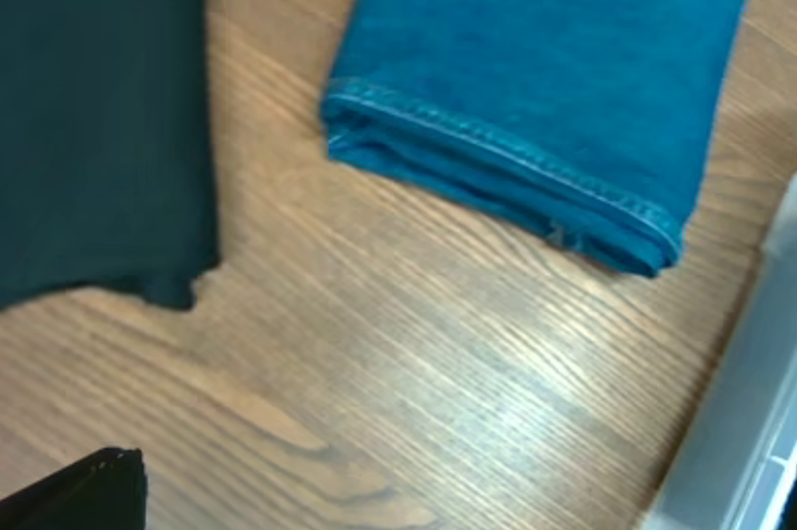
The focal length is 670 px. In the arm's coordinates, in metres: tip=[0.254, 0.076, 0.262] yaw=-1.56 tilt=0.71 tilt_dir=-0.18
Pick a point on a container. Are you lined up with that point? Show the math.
Container: at (791, 395)
Where the gripper would land, going straight down: (379, 435)
Gap right in the image ≈ 0.153 m
Gap up in the image ≈ 0.018 m
Image right, in the arm's axes = (cos(yaw), sin(yaw)) = (cos(-1.56), sin(-1.56)) = (0.011, -1.000)
Image up, in the arm's axes = (-sin(yaw), cos(yaw)) = (1.000, 0.011)
Move = gap right * image right + gap up * image up = 0.153 * (0.011, -1.000) + 0.018 * (1.000, 0.011) = (0.020, -0.153) m
Target = tip + move = (0.254, 0.076) + (0.020, -0.153) = (0.274, -0.077) m
Distance to move = sqrt(0.020^2 + (-0.153)^2) = 0.154 m
Lined up (within 0.02 m)? 0.154 >= 0.02, so no
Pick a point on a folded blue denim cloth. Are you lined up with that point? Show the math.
Folded blue denim cloth: at (551, 46)
Where the gripper would land, going straight down: (379, 435)
Gap right in the image ≈ 0.082 m
Gap up in the image ≈ 0.204 m
Image right, in the arm's axes = (cos(yaw), sin(yaw)) = (cos(-1.56), sin(-1.56)) = (0.011, -1.000)
Image up, in the arm's axes = (-sin(yaw), cos(yaw)) = (1.000, 0.011)
Move = gap right * image right + gap up * image up = 0.082 * (0.011, -1.000) + 0.204 * (1.000, 0.011) = (0.205, -0.080) m
Target = tip + move = (0.254, 0.076) + (0.205, -0.080) = (0.459, -0.004) m
Distance to move = sqrt(0.205^2 + (-0.080)^2) = 0.220 m
Lined up (within 0.02 m)? 0.220 >= 0.02, so no
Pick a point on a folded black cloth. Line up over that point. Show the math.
Folded black cloth: at (52, 89)
Where the gripper would land, going straight down: (379, 435)
Gap right in the image ≈ -0.170 m
Gap up in the image ≈ 0.168 m
Image right, in the arm's axes = (cos(yaw), sin(yaw)) = (cos(-1.56), sin(-1.56)) = (0.011, -1.000)
Image up, in the arm's axes = (-sin(yaw), cos(yaw)) = (1.000, 0.011)
Move = gap right * image right + gap up * image up = -0.170 * (0.011, -1.000) + 0.168 * (1.000, 0.011) = (0.166, 0.172) m
Target = tip + move = (0.254, 0.076) + (0.166, 0.172) = (0.420, 0.248) m
Distance to move = sqrt(0.166^2 + 0.172^2) = 0.239 m
Already lined up (within 0.02 m)? 0.239 >= 0.02, so no
